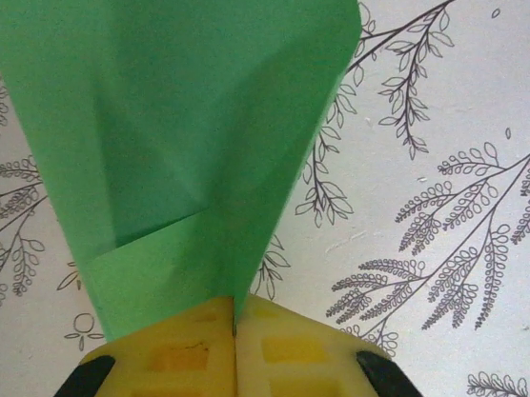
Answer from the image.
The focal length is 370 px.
Operator: Depth to the green paper sheet at (x=173, y=76), please.
(A) 21 cm (B) 10 cm
Robot: (B) 10 cm
Operator: Is the green paper sheet at (x=173, y=76) left or right of the gripper, and by how much? Round it.
Robot: 2 cm left.
